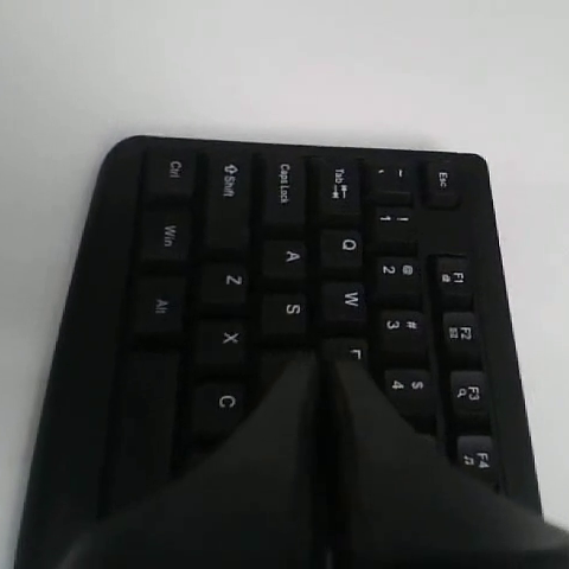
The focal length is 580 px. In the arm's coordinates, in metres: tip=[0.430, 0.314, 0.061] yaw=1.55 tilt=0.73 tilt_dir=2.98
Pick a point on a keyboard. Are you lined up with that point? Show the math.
Keyboard: at (234, 257)
Where the gripper would land if it went straight down: (287, 444)
Error right in the picture: about -0.020 m
Error up in the picture: about 0.058 m
Picture right, in the arm's axes = (cos(yaw), sin(yaw)) = (cos(1.55), sin(1.55)) = (0.021, 1.000)
Picture up, in the arm's axes = (-sin(yaw), cos(yaw)) = (-1.000, 0.021)
Move = error right * picture right + error up * picture up = -0.020 * (0.021, 1.000) + 0.058 * (-1.000, 0.021) = (-0.058, -0.019) m
Target = tip + move = (0.430, 0.314) + (-0.058, -0.019) = (0.372, 0.295) m
Distance to move = sqrt((-0.058)^2 + (-0.019)^2) = 0.061 m
Lined up (within 0.02 m)? 0.061 >= 0.02, so no
